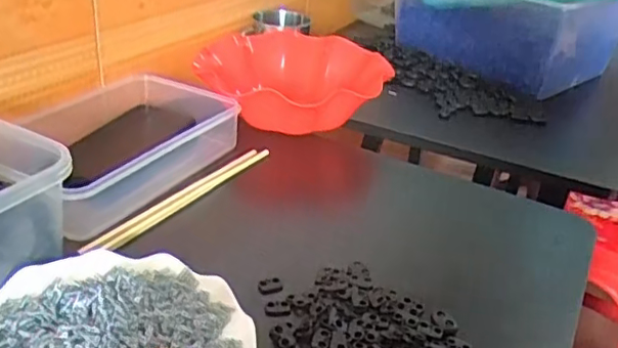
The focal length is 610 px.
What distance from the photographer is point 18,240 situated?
0.44 m

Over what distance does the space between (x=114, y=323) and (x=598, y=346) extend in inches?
46.80

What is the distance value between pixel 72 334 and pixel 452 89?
0.64m

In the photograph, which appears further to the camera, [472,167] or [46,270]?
[472,167]

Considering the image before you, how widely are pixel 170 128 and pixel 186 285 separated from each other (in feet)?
1.07

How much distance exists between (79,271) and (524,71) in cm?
65.0

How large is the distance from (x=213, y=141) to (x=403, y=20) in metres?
0.48

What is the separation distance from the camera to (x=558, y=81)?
0.89m

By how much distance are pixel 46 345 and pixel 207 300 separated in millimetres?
101

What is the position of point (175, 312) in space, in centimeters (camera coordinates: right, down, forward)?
(-8.5, 8.8, 38.6)

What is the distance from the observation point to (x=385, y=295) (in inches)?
17.75

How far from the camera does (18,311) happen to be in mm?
386

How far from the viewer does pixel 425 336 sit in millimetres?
420

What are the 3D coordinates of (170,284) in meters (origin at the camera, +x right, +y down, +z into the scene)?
(-0.095, 0.075, 0.417)

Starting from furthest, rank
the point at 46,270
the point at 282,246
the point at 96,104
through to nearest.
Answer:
the point at 96,104, the point at 282,246, the point at 46,270

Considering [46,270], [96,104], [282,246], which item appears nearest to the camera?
[46,270]

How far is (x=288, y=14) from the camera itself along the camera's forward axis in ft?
2.90

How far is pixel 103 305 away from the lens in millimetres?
385

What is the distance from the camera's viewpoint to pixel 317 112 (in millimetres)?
674

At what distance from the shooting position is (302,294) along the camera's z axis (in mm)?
453

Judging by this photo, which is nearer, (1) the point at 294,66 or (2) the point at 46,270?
(2) the point at 46,270

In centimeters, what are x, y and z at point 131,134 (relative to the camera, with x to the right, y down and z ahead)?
(-20.5, -4.5, 70.1)
